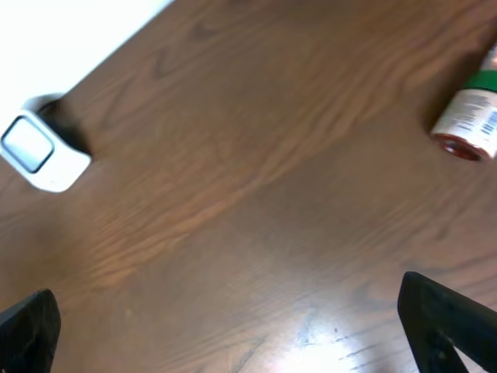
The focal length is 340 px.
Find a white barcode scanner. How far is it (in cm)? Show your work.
Location: (51, 164)
Opposite edges: (18, 113), (79, 174)
Apparent span = sqrt((79 - 18)**2 + (174 - 113)**2) = 86 px
Actual span ~ 13.7 cm
Distance from the camera = focal length * actual span / apparent span = 340 * 13.7 / 86 = 54.2 cm
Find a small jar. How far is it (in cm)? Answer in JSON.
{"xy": [474, 127], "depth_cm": 35.3}
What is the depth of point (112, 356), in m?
0.555
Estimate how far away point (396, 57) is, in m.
0.449
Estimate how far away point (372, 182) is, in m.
0.447
